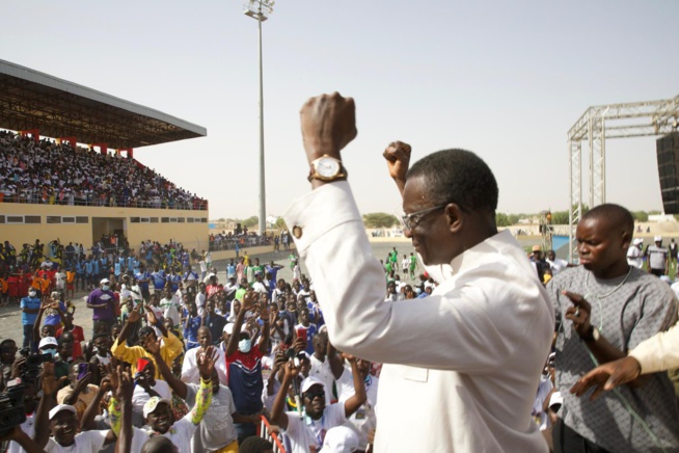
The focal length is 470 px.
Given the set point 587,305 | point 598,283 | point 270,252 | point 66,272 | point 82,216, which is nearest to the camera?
point 587,305

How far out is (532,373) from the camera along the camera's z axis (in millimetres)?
1085

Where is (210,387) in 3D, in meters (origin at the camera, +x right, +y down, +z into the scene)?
(-1.11, 1.37, 4.02)

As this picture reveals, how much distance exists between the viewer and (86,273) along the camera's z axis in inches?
685

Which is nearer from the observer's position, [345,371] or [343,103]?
[343,103]

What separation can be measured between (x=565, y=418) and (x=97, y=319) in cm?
938

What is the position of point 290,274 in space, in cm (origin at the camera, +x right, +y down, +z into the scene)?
(-217, 212, 2062)

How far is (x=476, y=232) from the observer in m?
1.18

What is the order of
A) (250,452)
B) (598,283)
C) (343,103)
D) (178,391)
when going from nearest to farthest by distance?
(343,103), (598,283), (250,452), (178,391)

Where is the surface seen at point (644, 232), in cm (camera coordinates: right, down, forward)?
(2793, 52, 4303)

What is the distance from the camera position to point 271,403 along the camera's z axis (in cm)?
479

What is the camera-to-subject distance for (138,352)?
19.0 feet

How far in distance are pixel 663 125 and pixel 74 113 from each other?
2837 centimetres

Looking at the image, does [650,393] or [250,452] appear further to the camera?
[250,452]

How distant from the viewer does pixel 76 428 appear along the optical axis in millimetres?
3652

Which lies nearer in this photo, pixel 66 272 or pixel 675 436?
pixel 675 436

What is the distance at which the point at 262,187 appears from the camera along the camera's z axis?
30734mm

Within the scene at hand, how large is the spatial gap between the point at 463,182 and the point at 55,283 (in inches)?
632

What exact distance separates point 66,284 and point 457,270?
1765 cm

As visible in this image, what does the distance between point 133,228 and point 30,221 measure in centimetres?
620

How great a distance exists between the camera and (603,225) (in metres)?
2.04

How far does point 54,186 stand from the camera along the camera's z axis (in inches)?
941

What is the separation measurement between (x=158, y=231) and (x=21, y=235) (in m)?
8.51
